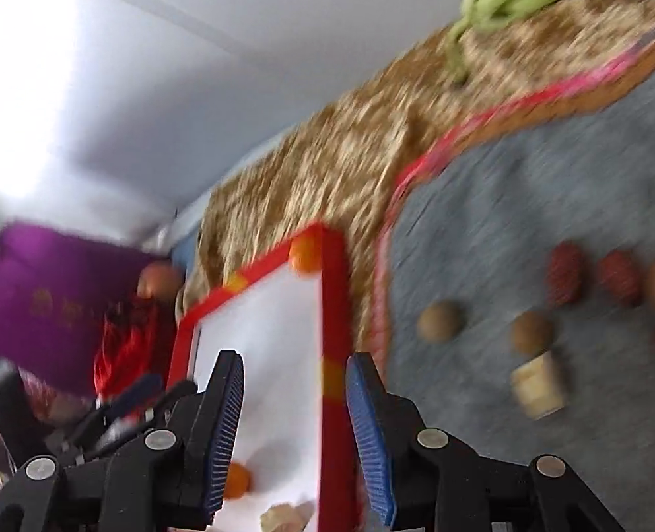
From the camera's viewpoint, is the point at (552, 268) closer in than the point at (1, 55)? Answer yes or no. -> yes
From the camera's point of view, is the point at (58, 390) more than 900 millimeters away? Answer yes or no. -> no
Tell me the distance from the viewpoint to the point at (251, 13). I need it in millimeters. Roughly is fine. -> 305 millimeters
More than 87 millimeters between the camera and the point at (455, 382)? Answer yes or no. -> yes
Of the two, the point at (74, 154) and the point at (350, 166), which one is farther back? -> the point at (74, 154)
In three-dimensional space, how far apart are the point at (350, 166) and the point at (455, 382)? I need it in millimeters. Roughly is fine. -> 206 millimeters
